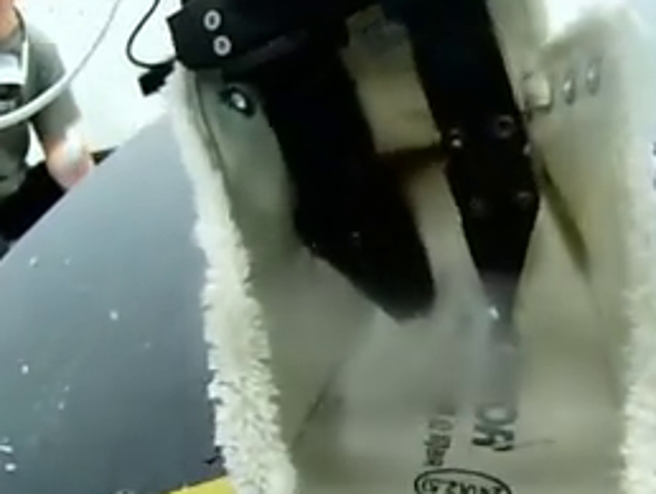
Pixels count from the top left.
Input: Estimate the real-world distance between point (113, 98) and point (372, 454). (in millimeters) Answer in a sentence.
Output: They're about 1669mm apart.
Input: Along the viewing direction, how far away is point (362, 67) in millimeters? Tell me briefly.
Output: Approximately 129mm.
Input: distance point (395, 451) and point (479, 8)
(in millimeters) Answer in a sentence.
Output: It comes to 94mm.
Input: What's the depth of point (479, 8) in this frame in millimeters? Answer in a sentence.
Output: The camera is 105mm from point (479, 8).
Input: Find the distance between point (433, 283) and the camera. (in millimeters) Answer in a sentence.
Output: It's about 143mm away.
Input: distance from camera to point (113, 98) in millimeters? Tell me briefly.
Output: About 1536mm from the camera.
